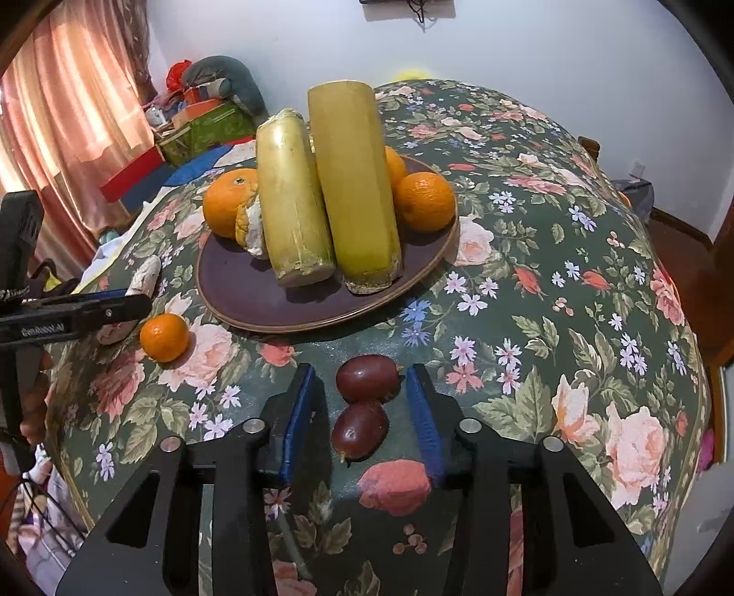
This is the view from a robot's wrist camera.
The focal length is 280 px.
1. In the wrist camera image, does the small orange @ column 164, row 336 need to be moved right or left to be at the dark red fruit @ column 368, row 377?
right
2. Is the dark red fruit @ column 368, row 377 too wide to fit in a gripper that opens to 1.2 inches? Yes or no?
no
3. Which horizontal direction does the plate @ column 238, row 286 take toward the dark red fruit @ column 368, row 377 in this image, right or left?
right
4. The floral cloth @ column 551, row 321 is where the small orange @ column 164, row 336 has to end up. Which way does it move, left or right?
right
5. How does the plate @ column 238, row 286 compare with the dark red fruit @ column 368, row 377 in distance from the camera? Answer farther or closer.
farther
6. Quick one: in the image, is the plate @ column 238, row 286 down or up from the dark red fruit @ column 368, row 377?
up
